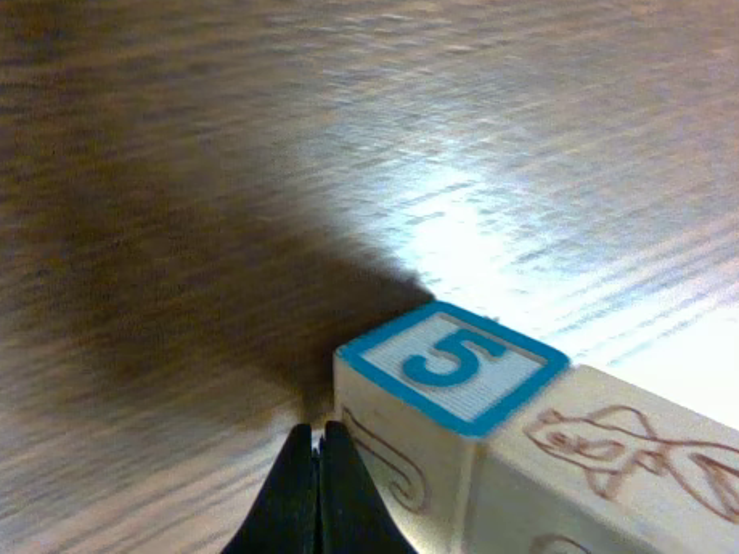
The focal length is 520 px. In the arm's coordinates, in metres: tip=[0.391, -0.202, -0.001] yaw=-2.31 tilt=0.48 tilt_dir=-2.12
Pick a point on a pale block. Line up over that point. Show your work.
Pale block: at (439, 374)
Going straight down, the gripper lands at: (299, 424)
Gap right in the picture ≈ 0.017 m
Gap up in the picture ≈ 0.018 m
Picture right, in the arm's axes = (cos(yaw), sin(yaw)) = (cos(-2.31), sin(-2.31)) = (-0.674, -0.739)
Picture up, in the arm's axes = (-sin(yaw), cos(yaw)) = (0.739, -0.674)
Move = gap right × picture right + gap up × picture up = 0.017 × (-0.674, -0.739) + 0.018 × (0.739, -0.674) = (0.002, -0.025) m
New position = tip + move = (0.391, -0.202) + (0.002, -0.025) = (0.393, -0.227) m
Distance to move = √(0.002² + (-0.025)²) = 0.025 m
Already lined up (within 0.02 m)? 0.025 ≥ 0.02, so no
